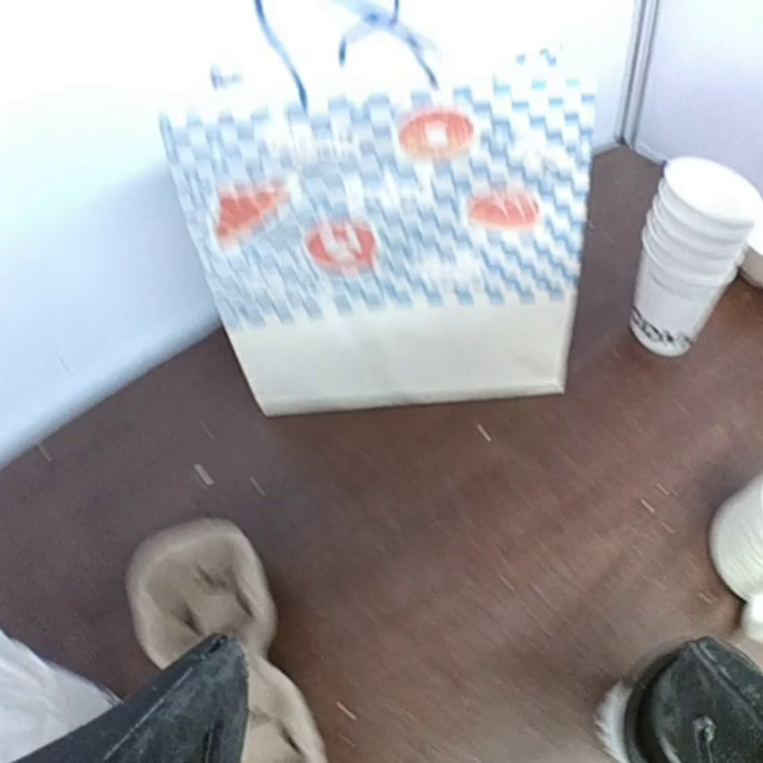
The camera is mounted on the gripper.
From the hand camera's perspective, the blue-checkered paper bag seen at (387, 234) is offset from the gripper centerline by four centimetres up.
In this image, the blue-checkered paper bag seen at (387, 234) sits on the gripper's left.
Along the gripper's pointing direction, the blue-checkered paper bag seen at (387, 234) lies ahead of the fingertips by thirty-one centimetres.
